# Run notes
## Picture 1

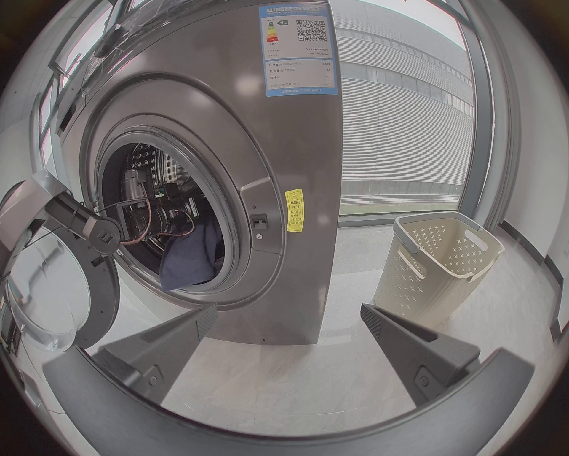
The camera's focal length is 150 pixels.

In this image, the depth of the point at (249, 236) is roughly 21.0 cm.
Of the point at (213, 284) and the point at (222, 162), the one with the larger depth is the point at (213, 284).
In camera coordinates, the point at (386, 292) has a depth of 44.2 cm.
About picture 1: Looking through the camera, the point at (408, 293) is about 32.9 cm away.
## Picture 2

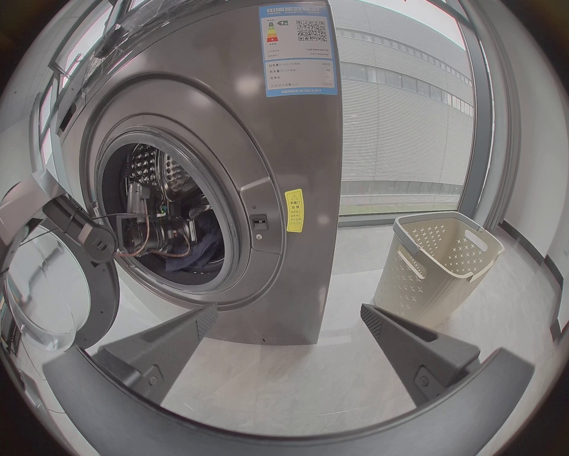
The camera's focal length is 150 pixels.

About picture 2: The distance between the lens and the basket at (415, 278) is 30.3 cm.
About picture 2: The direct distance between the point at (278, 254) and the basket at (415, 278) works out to 35.5 cm.
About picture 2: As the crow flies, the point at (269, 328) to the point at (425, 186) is 141.5 cm.
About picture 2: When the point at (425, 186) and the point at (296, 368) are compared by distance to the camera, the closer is the point at (296, 368).
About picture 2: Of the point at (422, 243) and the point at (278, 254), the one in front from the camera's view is the point at (278, 254).
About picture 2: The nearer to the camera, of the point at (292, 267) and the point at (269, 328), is the point at (292, 267).
